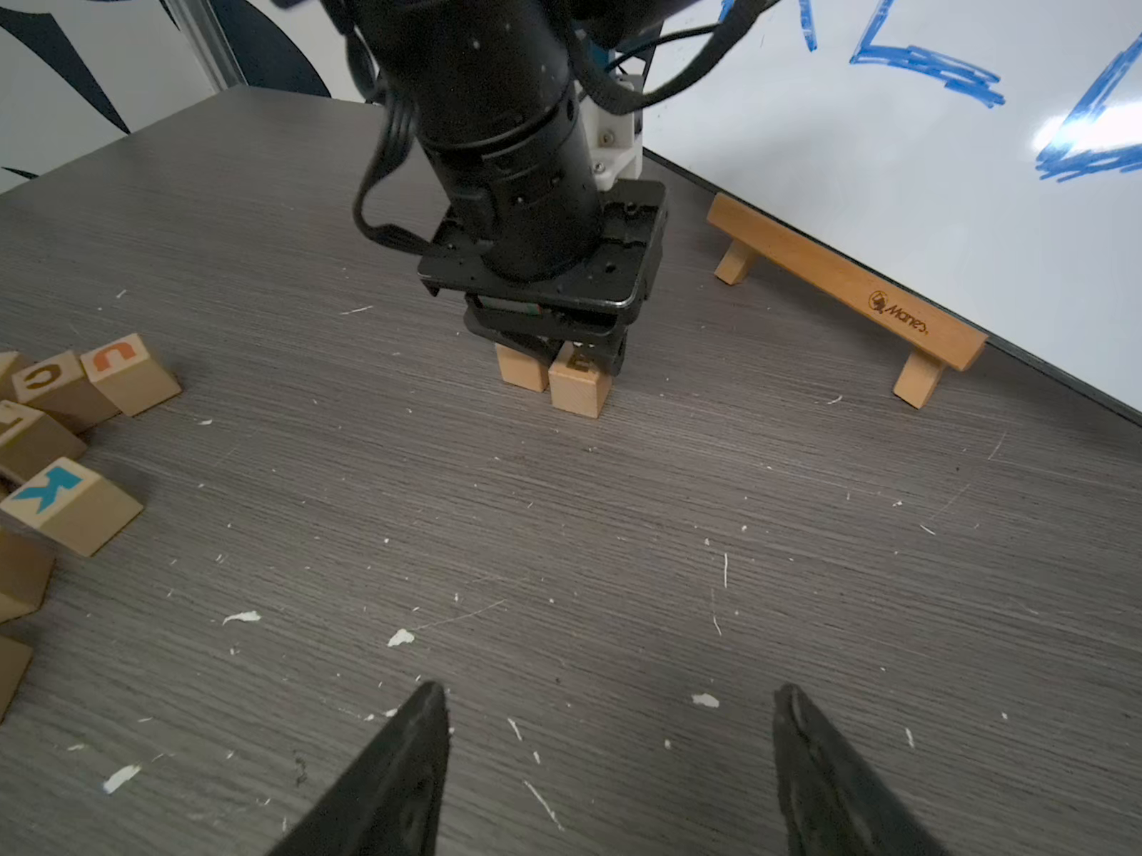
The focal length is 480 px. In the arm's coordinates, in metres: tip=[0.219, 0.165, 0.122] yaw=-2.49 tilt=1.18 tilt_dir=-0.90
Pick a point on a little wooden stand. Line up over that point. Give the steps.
Little wooden stand: pixel (948, 343)
Where the gripper would land: (644, 787)
Gap right in the image ≈ 0.165 m
Gap up in the image ≈ 0.177 m
Image right, in the arm's axes = (cos(yaw), sin(yaw)) = (cos(-2.49), sin(-2.49)) = (-0.795, -0.606)
Image up, in the arm's axes = (-sin(yaw), cos(yaw)) = (0.606, -0.795)
Move = gap right × image right + gap up × image up = 0.165 × (-0.795, -0.606) + 0.177 × (0.606, -0.795) = (-0.024, -0.241) m
Goal = tip + move = (0.219, 0.165) + (-0.024, -0.241) = (0.195, -0.076) m
Length of the move = √((-0.024)² + (-0.241)²) = 0.242 m
Lined up to begin with (within 0.02 m)? 0.242 ≥ 0.02, so no
